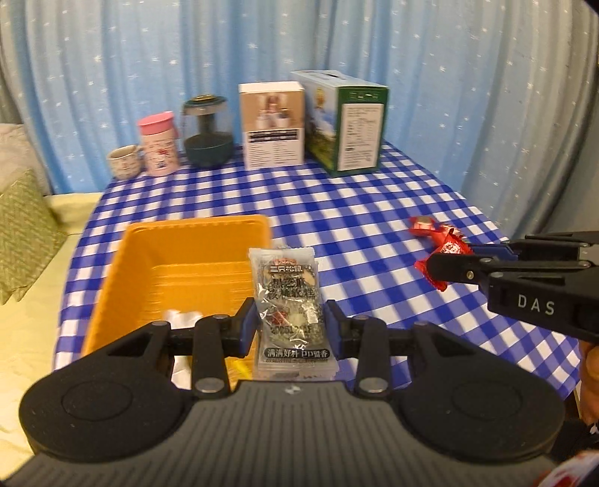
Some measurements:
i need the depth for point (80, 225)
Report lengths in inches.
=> 36.7 inches, roughly.
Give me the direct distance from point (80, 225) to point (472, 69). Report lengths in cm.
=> Roughly 165.0 centimetres in a straight line.
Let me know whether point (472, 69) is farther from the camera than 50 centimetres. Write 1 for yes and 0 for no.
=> 1
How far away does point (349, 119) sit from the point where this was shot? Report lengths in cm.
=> About 51.9 centimetres.
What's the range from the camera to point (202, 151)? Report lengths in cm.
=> The depth is 60.2 centimetres.
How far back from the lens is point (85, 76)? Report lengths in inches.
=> About 25.9 inches from the camera.
